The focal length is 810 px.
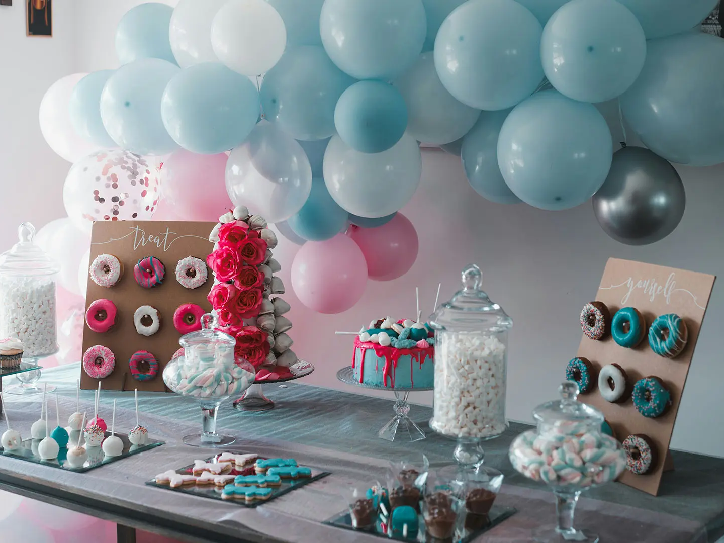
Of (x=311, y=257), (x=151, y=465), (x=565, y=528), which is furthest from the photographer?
(x=311, y=257)

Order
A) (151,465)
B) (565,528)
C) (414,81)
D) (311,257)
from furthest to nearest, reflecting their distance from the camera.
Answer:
(311,257)
(414,81)
(151,465)
(565,528)

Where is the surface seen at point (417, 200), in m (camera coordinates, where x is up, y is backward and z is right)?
(0.23, -2.58, 0.18)

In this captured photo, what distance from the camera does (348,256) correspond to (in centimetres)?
224

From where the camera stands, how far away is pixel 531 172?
1705 millimetres

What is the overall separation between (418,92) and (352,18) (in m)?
0.24

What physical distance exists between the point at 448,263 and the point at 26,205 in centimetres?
167

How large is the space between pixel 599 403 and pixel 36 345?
1413 mm

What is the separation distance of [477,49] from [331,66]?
16.3 inches

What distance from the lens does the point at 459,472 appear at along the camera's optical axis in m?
1.56

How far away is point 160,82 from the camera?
7.03ft

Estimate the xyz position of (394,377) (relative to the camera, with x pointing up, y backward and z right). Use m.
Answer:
(-0.23, -1.76, 0.07)

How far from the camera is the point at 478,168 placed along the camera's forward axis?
6.43 ft

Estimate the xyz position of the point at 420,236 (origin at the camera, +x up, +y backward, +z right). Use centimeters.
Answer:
(11, -258, 19)

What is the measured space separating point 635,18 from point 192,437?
129cm

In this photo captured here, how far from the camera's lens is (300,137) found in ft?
6.67

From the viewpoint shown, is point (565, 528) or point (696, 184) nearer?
point (565, 528)

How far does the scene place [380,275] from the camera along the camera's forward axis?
2.42m

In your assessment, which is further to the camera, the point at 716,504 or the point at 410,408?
the point at 410,408

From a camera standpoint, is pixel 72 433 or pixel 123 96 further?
pixel 123 96

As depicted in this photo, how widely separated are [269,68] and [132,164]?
69 cm

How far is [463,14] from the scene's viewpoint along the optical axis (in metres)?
1.72

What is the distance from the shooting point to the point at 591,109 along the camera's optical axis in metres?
1.73
